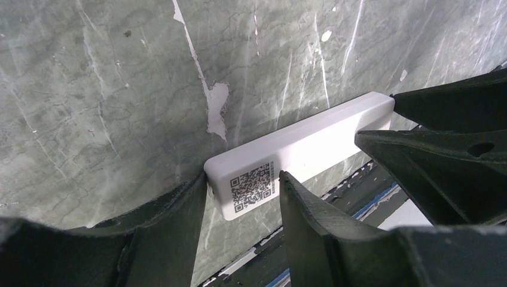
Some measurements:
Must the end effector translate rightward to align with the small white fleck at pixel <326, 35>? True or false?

True

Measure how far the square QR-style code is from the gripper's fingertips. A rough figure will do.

Around 0.01 m

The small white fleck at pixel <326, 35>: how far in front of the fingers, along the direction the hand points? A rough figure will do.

Around 0.07 m

